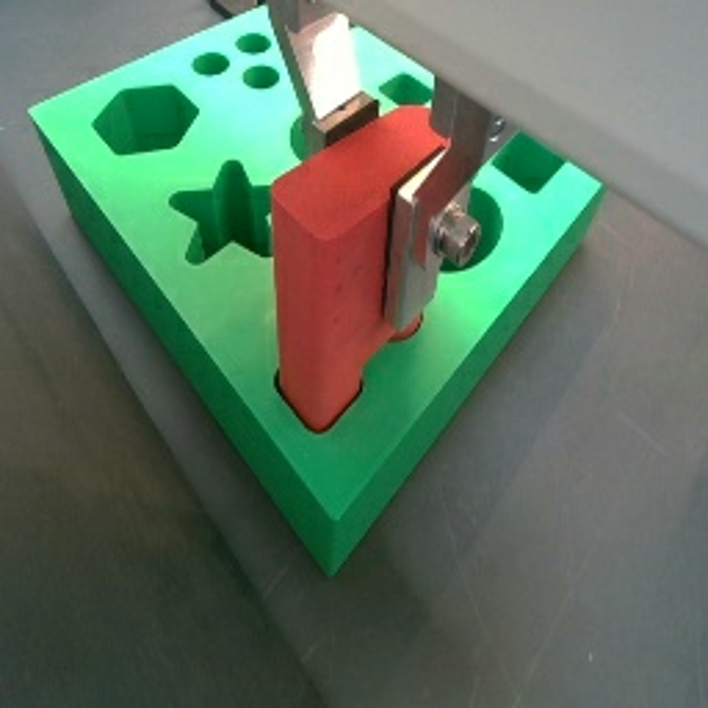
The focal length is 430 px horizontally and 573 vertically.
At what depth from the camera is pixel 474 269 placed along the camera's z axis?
0.203 metres

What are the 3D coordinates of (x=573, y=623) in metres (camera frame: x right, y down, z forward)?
(0.092, 0.081, 0.174)

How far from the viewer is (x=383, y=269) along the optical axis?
132 millimetres

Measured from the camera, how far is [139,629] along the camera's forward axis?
162mm

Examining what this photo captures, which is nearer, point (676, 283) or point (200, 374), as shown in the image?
point (200, 374)

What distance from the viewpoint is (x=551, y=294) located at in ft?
0.847

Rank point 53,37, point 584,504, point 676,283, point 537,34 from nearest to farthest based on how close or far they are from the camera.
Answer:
point 537,34, point 584,504, point 676,283, point 53,37

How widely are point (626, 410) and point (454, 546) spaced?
113 millimetres

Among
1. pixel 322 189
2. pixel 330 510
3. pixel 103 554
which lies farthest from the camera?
pixel 103 554

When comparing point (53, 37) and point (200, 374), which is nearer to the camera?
point (200, 374)

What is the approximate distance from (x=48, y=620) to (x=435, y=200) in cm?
17.9

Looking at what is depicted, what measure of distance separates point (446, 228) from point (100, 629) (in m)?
0.164

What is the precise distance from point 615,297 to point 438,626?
190 mm

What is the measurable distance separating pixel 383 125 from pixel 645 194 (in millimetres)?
88

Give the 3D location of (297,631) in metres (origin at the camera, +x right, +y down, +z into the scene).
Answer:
(-0.019, 0.079, 0.166)

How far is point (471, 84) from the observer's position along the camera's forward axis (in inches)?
2.88

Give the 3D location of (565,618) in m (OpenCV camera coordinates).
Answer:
(0.090, 0.080, 0.175)

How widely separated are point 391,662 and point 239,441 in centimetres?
9.1

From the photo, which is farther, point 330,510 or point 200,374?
point 200,374

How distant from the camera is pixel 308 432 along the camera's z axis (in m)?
0.158

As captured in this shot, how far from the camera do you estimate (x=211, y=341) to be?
0.175 meters

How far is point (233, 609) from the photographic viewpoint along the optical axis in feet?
0.551

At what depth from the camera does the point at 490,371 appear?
0.229 metres
